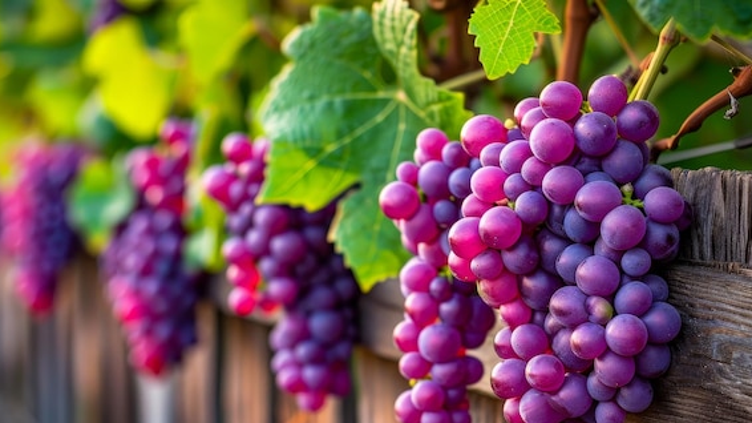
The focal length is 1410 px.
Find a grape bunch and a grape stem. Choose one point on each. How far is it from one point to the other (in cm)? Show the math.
Grape bunch: pixel (569, 268), depth ~ 62.6 cm
Grape stem: pixel (657, 60), depth ~ 65.2 cm
Offset in the image plane ~ 10.6 cm
Depth offset = 65.2 - 62.6 = 2.6 cm
Straight-line distance = sqrt(offset in the image plane**2 + depth offset**2) = sqrt(10.6**2 + 2.6**2) = 10.9 cm
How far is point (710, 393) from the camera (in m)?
0.636
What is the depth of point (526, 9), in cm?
64.1
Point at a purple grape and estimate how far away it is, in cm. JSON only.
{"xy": [597, 200], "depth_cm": 61.3}
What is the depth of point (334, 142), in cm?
79.1
